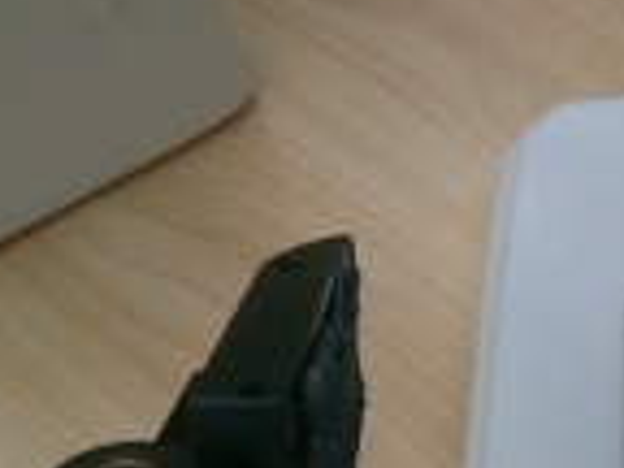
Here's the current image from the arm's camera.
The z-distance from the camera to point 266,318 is 8.8 centimeters.
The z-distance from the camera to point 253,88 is 32.3 centimeters.
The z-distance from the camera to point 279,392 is 7.5 centimeters.
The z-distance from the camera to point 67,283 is 30.4 centimeters.
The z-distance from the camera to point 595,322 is 21.8 centimeters.
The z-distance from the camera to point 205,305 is 28.5 centimeters.
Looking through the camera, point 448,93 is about 29.9 centimeters away.
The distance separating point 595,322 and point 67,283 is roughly 16.6 centimeters.
